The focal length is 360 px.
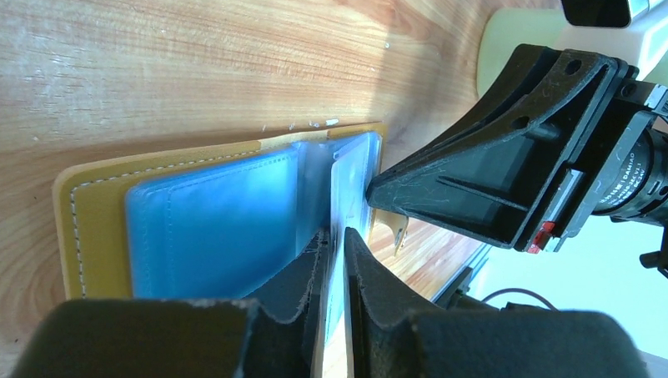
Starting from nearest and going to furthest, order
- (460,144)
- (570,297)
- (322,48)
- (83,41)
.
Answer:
(83,41) < (322,48) < (460,144) < (570,297)

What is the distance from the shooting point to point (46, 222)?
3.27 inches

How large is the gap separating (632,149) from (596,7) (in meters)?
0.073

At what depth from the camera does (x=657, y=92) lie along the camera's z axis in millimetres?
146

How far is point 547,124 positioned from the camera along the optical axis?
0.167m

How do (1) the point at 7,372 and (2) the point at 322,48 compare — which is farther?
(2) the point at 322,48

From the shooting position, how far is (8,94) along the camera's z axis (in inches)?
2.82

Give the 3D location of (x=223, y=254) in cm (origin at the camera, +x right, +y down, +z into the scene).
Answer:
(-3.7, 2.2, 12.0)

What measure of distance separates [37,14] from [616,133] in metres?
0.208

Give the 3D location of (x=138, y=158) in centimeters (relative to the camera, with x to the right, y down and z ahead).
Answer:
(-5.2, -0.8, 9.6)

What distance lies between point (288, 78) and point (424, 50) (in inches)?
4.74

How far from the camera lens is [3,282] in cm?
8.0

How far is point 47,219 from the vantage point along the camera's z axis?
83 mm

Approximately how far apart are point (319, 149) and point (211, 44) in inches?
2.32

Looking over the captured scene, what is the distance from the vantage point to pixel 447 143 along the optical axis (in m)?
0.182

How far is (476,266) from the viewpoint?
2.101 feet

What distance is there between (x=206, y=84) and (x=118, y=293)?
6.4 cm

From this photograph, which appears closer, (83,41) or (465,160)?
(83,41)

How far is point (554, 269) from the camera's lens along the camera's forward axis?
2.275ft

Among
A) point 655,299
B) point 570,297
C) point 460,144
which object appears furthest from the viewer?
point 570,297

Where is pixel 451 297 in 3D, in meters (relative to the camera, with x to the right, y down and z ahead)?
(0.158, 0.146, 0.481)

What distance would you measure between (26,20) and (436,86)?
0.227 metres

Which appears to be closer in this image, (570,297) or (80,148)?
(80,148)
